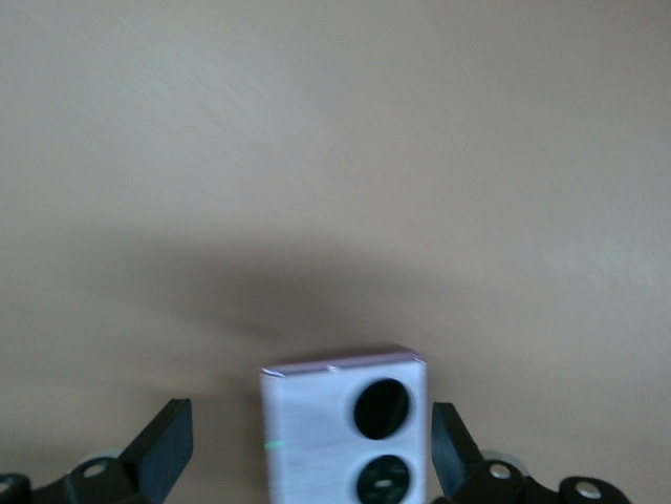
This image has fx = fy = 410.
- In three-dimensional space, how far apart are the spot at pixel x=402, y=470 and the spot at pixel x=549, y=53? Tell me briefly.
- I'd say 8.7 inches.
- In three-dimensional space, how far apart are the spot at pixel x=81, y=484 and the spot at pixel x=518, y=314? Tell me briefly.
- I get 8.2 inches.
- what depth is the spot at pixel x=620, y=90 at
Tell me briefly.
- 8.5 inches.
